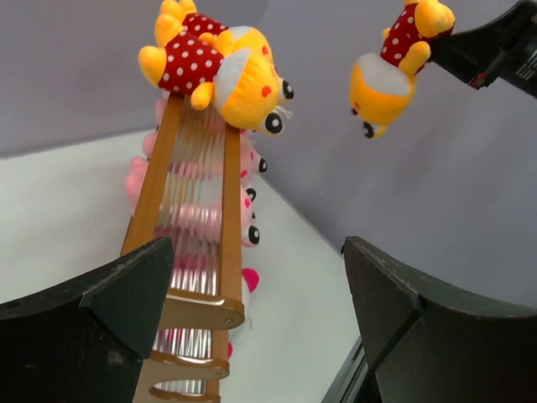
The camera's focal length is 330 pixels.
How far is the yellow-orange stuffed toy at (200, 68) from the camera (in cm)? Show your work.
True span: about 17.3 cm
Endpoints: (152, 46), (277, 104)
Apparent span = sqrt((277 - 152)^2 + (104 - 46)^2) = 138 px
Distance from the camera = focal length * true span / apparent span = 330 * 17.3 / 138 = 41.4 cm
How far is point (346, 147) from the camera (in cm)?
80.5
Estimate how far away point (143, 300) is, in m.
0.116
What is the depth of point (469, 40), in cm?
40.2
